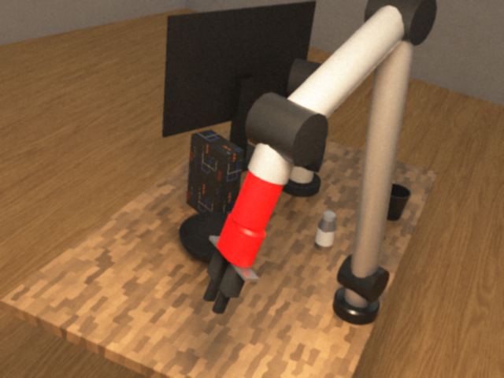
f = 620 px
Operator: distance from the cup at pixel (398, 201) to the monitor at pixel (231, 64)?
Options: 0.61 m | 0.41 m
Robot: 0.61 m
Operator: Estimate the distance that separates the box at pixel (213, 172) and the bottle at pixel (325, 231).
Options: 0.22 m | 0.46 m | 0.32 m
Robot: 0.32 m
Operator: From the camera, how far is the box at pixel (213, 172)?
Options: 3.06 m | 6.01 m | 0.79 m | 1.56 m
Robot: 1.56 m
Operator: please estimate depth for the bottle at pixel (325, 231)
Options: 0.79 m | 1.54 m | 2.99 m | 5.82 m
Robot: 1.54 m
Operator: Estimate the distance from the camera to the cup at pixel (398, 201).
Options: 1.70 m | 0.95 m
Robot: 1.70 m
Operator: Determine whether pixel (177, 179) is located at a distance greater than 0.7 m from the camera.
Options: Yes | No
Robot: Yes
